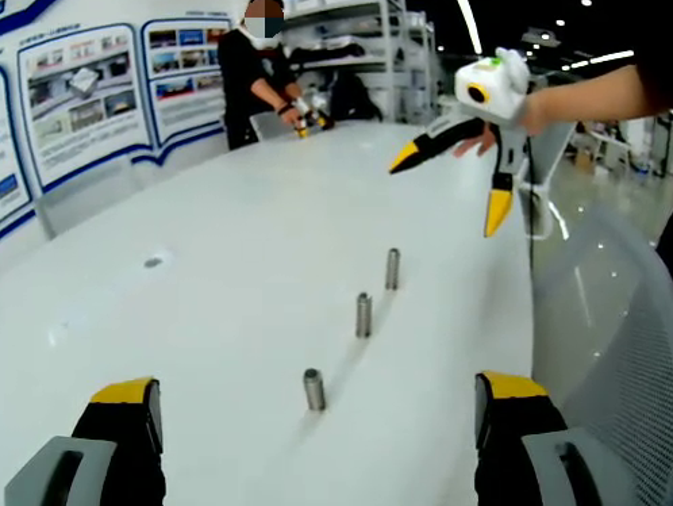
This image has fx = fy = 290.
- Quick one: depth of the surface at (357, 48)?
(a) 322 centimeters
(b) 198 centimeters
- (b)
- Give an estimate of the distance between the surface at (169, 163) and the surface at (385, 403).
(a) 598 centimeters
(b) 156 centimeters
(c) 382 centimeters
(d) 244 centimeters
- (d)
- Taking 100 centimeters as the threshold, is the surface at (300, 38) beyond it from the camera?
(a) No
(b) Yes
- (b)
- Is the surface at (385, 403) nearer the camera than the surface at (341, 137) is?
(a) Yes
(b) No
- (a)
